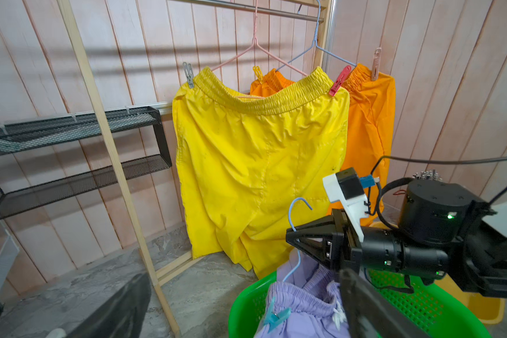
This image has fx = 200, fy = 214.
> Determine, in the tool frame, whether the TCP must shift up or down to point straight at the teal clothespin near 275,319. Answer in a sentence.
For pointing at the teal clothespin near 275,319, the required vertical shift in the gripper's frame is down.
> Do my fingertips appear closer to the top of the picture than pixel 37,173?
No.
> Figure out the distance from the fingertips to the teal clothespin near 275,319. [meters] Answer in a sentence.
Measured from the fingertips, the teal clothespin near 275,319 is 0.235 m away.
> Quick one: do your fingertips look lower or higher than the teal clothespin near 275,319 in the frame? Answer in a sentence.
In the frame, the fingertips appear higher than the teal clothespin near 275,319.
